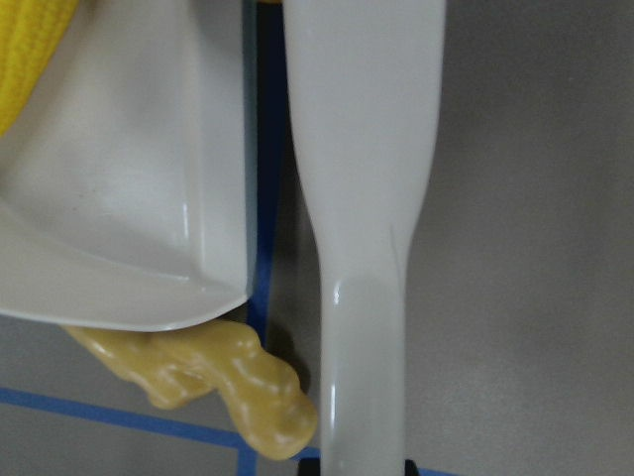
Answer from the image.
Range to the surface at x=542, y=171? About 18.3 cm.
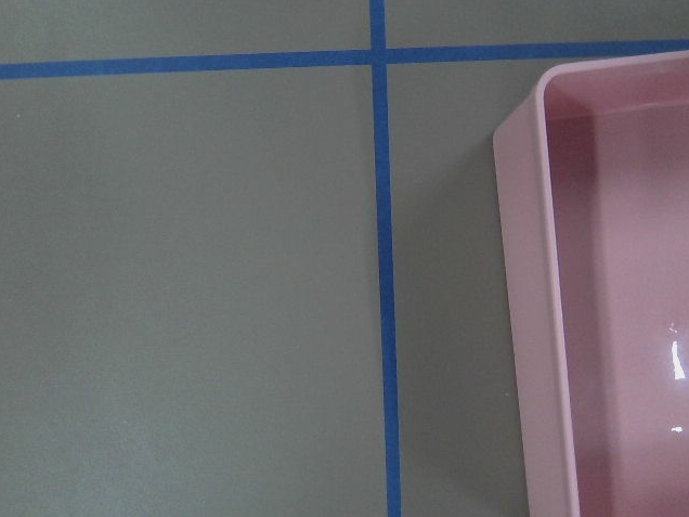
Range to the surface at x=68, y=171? About 34.9 cm.
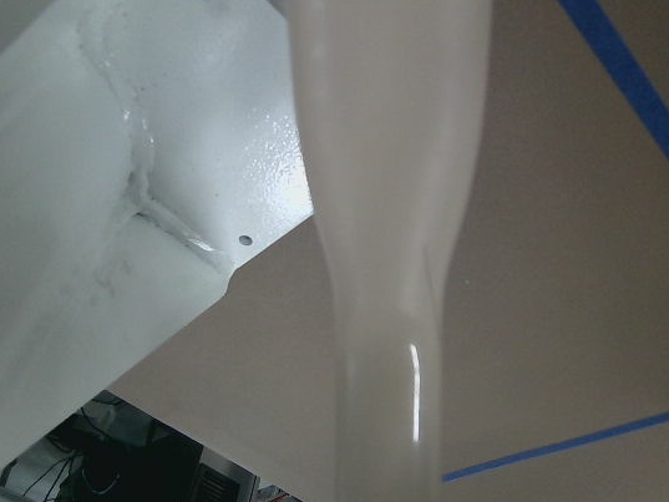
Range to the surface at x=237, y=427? About 44.8 cm.
